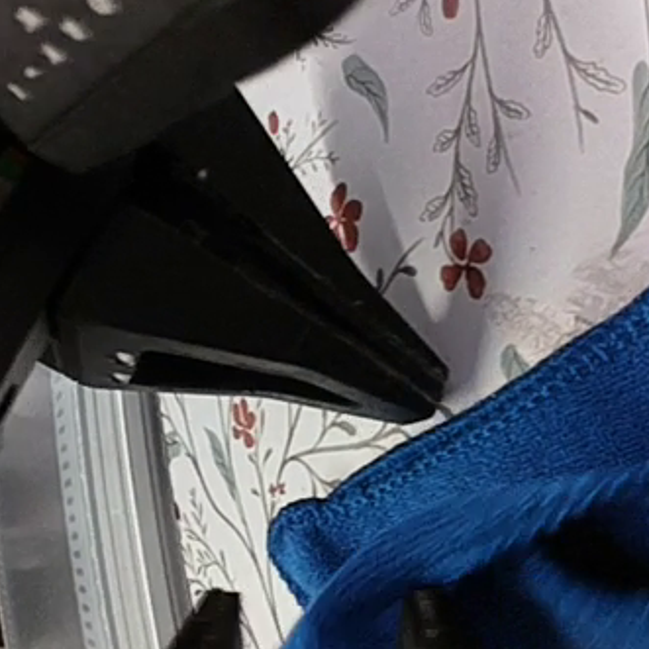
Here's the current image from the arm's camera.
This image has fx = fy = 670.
The distance from the fingertips to the towel at pixel (604, 571) is 4.9 centimetres.
